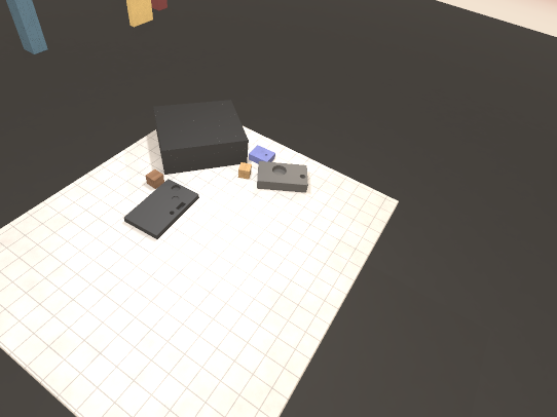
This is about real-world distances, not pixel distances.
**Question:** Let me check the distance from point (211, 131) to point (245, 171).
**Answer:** about 16 centimetres

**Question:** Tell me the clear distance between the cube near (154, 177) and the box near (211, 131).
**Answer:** about 2 centimetres

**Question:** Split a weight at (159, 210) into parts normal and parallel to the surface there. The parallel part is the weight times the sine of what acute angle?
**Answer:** about 0 degrees

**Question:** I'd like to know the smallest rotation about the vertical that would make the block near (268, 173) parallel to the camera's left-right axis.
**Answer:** about 1 degree

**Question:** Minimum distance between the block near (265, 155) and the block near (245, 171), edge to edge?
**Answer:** about 4 centimetres

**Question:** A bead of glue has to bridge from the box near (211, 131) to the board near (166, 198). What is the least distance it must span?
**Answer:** about 3 centimetres

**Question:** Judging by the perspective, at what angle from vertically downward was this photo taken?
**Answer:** about 42 degrees

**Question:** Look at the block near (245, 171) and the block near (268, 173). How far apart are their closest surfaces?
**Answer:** about 2 centimetres

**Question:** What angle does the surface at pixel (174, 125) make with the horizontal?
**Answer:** about 0 degrees

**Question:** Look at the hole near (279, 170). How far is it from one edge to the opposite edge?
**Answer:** about 4 centimetres

